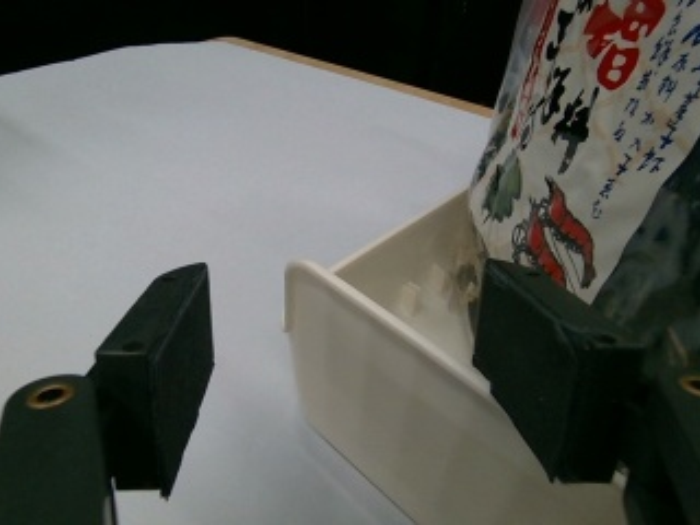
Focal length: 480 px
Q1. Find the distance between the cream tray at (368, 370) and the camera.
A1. I'd say 13.3 centimeters.

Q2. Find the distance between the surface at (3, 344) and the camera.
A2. I'd say 21.1 centimeters.

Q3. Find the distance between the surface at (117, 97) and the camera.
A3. I'd say 45.3 centimeters.

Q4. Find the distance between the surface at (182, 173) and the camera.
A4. I'd say 34.5 centimeters.

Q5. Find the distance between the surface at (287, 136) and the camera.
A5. I'd say 40.5 centimeters.

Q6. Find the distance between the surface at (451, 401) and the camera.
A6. I'd say 10.8 centimeters.

